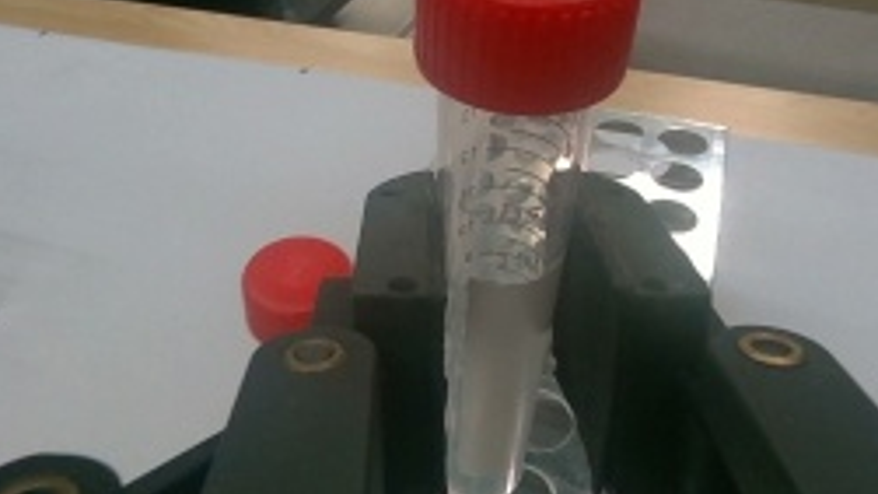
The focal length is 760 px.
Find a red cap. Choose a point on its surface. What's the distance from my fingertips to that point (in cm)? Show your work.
Where the fingertips would meet: at (503, 289), depth ≈ 11.2 cm
Red cap: at (288, 271), depth ≈ 13.9 cm
Ahead = object depth - fingertip depth = 13.9 - 11.2 = 2.7 cm
Right of the fingertips ≈ -3.7 cm
Down from the fingertips ≈ -0.2 cm
Distance = sqrt(ahead^2 + right^2 + down^2) = sqrt(2.7^2 + (-3.7)^2 + (-0.2)^2) = 4.6 cm
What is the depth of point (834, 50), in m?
2.032
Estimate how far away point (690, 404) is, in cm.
7.8
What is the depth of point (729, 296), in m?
0.330
